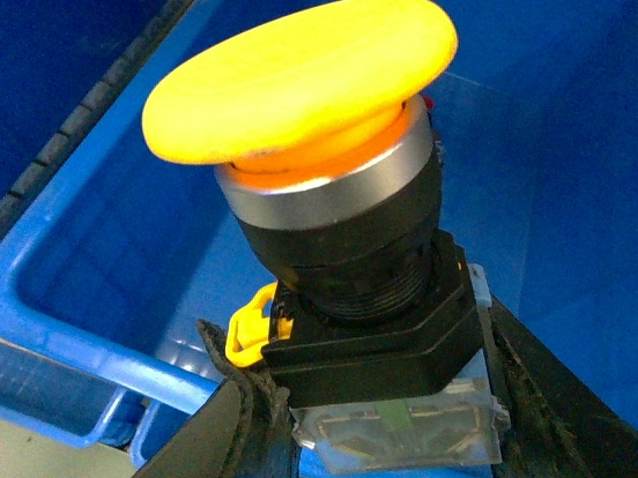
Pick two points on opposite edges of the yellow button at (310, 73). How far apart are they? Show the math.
Actual size ≈ 4.6 cm
Edge pixels: (143, 133), (452, 23)
Apparent size = √((452 − 143)² + (133 − 23)²) = 328 px
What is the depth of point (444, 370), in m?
0.074
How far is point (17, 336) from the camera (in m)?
0.201
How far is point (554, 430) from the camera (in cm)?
6.4
